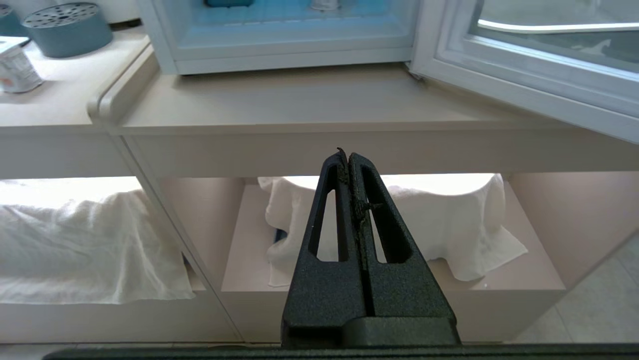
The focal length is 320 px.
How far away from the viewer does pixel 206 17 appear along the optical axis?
1.648 ft

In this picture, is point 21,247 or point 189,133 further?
point 21,247

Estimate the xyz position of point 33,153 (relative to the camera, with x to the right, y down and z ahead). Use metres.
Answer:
(-0.397, -0.037, 0.445)

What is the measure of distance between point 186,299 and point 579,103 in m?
0.86

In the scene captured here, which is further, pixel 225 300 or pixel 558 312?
pixel 558 312

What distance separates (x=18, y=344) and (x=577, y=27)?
1.68m

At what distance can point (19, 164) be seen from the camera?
18.17 inches

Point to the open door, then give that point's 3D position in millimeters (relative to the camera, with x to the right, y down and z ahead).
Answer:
(524, 85), at (231, -106, 360)

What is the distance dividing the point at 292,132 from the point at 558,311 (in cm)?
122.4

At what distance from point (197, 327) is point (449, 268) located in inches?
28.81

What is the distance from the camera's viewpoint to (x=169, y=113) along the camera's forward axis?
1.386 feet

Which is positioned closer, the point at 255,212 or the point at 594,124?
the point at 594,124

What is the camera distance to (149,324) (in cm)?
94.5

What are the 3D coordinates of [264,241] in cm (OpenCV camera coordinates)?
(-14.7, 16.4, 86.2)

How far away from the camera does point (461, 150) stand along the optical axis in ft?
1.40

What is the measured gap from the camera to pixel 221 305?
0.84 m

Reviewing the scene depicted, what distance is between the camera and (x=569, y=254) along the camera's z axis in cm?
74.3

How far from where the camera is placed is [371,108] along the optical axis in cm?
41.5
